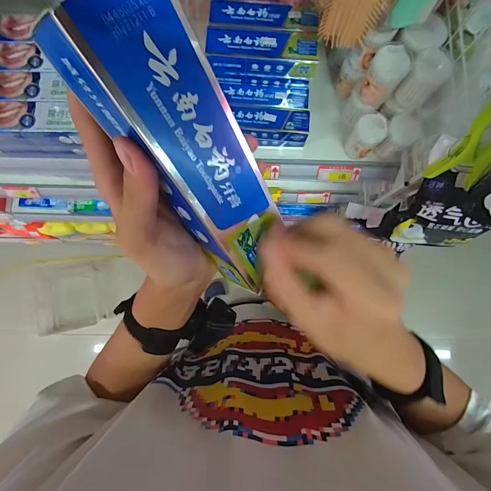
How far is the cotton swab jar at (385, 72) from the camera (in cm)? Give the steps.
Edge pixels: (404, 47), (361, 101)
True size ≈ 11.7 cm
Size in pixels = √((404 − 361)² + (101 − 47)²) = 69 px
Focal length ≈ 290 px
Distance from the camera = focal length × true size ÷ size in pixels = 290 × 11.7 ÷ 69 = 49.2 cm
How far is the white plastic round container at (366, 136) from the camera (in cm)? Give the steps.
Edge pixels: (384, 116), (346, 154)
True size ≈ 10.2 cm
Size in pixels = √((384 − 346)² + (154 − 116)²) = 54 px
Distance from the camera = focal length × true size ÷ size in pixels = 290 × 10.2 ÷ 54 = 54.8 cm
